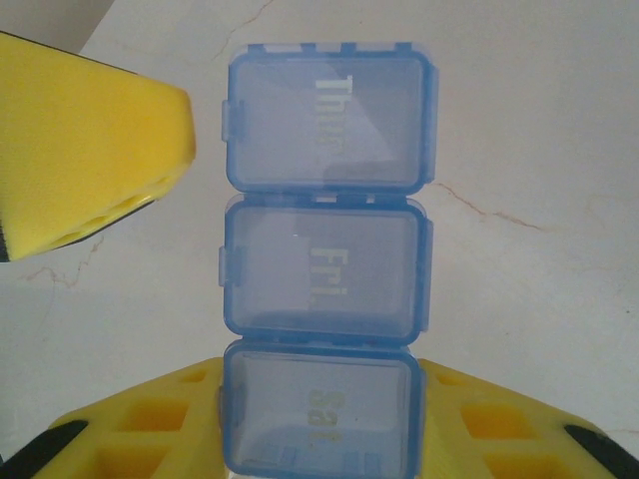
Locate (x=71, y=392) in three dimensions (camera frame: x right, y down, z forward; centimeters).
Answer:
(-20.8, 13.0, 32.9)

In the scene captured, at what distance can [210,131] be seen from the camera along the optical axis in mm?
324

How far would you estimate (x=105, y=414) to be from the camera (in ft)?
0.221

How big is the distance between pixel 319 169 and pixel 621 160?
0.676 ft

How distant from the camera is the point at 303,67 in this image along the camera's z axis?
0.246 ft

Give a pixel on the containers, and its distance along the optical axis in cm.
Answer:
(321, 249), 7.6 cm

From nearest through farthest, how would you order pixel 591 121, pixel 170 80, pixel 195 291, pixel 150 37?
1. pixel 591 121
2. pixel 195 291
3. pixel 170 80
4. pixel 150 37

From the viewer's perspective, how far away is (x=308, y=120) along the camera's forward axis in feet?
0.249

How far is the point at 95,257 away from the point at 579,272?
1.201ft

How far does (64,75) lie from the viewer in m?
0.082

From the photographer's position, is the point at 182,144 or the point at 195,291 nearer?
the point at 182,144

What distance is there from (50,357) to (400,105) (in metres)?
0.397

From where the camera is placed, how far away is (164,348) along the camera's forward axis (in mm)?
299

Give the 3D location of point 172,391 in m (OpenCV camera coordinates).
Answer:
(-0.027, 0.029, 0.074)

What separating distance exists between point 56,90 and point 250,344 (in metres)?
0.066

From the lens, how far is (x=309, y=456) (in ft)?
0.254

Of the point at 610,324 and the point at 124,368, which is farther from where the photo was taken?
the point at 124,368

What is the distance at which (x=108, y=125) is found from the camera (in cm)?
8.7
